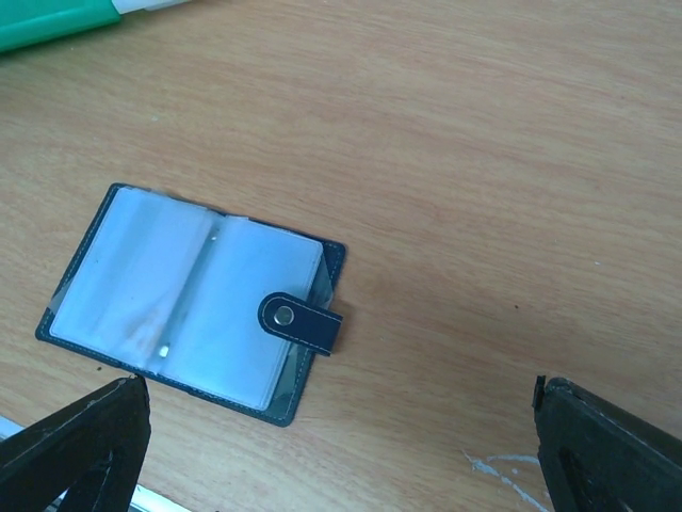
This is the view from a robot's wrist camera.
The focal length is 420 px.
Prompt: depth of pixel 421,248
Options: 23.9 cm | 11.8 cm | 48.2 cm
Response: 23.9 cm

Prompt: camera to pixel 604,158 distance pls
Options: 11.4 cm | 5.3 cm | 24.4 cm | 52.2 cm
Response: 24.4 cm

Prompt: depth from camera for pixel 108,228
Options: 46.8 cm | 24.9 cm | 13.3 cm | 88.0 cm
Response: 24.9 cm

